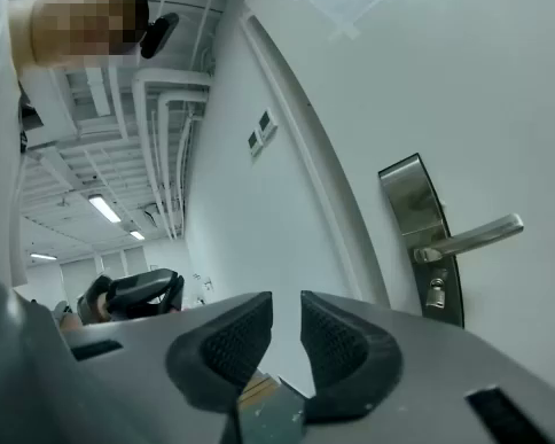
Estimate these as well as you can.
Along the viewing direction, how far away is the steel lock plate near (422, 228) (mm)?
212 millimeters
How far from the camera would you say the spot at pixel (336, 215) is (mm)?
386 millimeters
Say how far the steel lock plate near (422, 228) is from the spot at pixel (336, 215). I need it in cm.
19.3 centimeters
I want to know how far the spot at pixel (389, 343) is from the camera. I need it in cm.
5.0 centimeters
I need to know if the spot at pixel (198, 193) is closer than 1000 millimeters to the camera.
no
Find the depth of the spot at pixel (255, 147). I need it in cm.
64.9 centimeters
